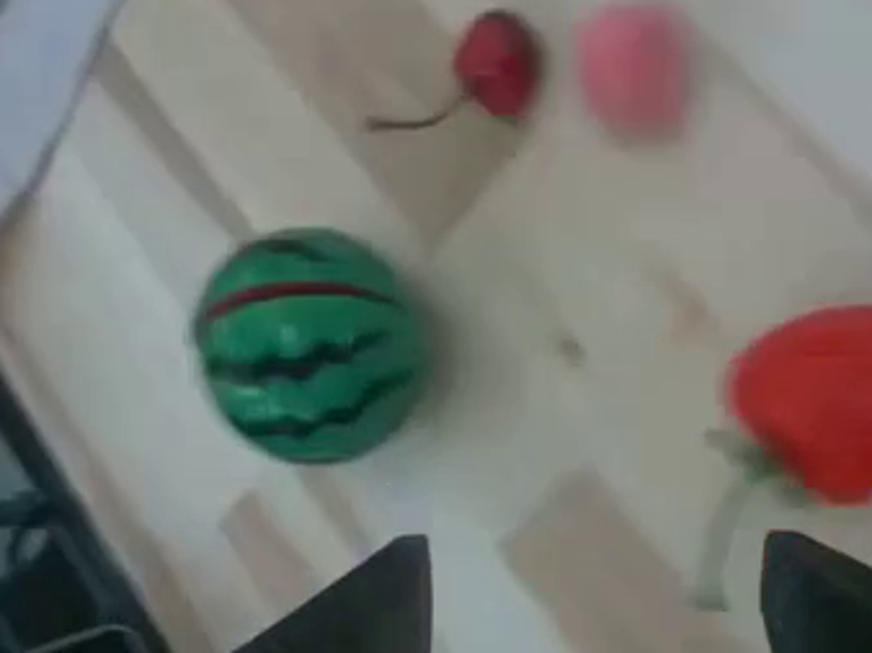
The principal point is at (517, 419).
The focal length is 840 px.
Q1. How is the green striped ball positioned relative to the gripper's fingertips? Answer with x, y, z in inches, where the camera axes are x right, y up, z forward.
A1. (-2.3, 1.5, 3.4)

